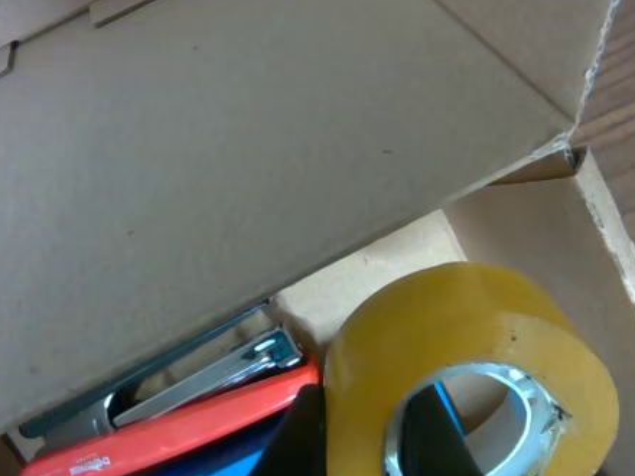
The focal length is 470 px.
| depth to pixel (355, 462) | 7.5 cm. |
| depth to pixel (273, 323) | 17.7 cm. |
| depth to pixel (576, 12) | 8.3 cm. |
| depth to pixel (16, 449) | 18.1 cm. |
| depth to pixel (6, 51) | 17.1 cm. |
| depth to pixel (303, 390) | 9.0 cm. |
